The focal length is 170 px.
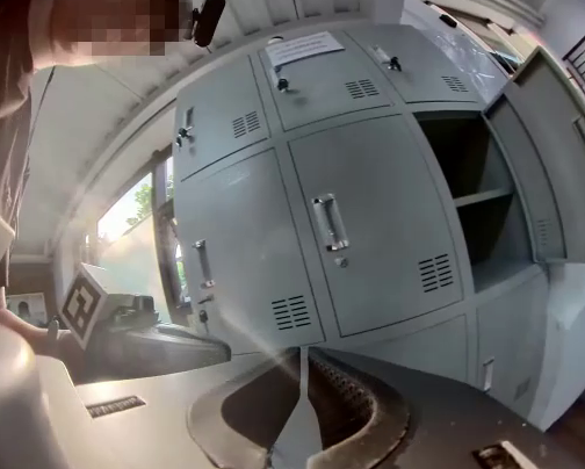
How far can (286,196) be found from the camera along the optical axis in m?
0.336

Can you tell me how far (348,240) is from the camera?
296 millimetres

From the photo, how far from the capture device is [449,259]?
246mm

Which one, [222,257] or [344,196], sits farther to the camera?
[222,257]

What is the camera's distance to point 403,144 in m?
0.298

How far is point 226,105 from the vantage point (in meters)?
0.423

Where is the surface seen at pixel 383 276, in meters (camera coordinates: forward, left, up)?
(0.272, -0.157, -0.071)

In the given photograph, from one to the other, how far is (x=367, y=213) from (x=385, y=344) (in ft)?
0.791

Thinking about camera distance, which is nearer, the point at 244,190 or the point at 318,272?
the point at 318,272

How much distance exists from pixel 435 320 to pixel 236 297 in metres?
0.387

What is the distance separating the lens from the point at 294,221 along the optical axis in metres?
0.325

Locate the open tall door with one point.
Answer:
[568,165]

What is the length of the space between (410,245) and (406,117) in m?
0.279

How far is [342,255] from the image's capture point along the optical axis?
295 mm

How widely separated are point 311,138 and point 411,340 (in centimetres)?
43.8

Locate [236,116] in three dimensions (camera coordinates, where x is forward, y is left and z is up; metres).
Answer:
(0.404, 0.144, 0.299)

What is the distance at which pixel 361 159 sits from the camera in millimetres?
313
